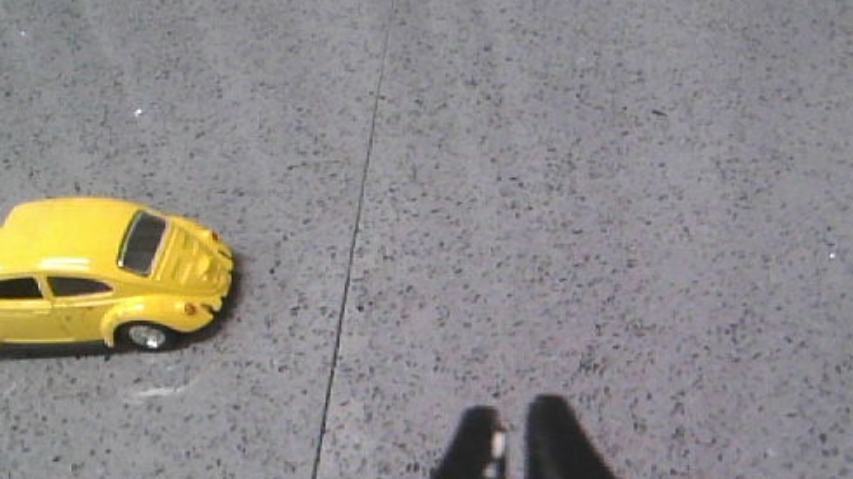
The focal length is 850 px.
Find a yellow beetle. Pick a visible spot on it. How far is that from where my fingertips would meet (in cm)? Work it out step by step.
Where the fingertips would meet: at (531, 467), depth ≈ 11.7 cm
Yellow beetle: at (107, 270), depth ≈ 27.5 cm
Ahead = object depth − fingertip depth = 27.5 − 11.7 = 15.8 cm
Right of the fingertips ≈ -13.1 cm
Down from the fingertips ≈ -2.0 cm
Distance = √(ahead² + right² + down²) = √(15.8² + (-13.1)² + (-2.0)²) = 20.6 cm
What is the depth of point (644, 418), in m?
0.260
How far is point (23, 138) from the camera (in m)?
0.382
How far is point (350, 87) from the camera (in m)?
0.392
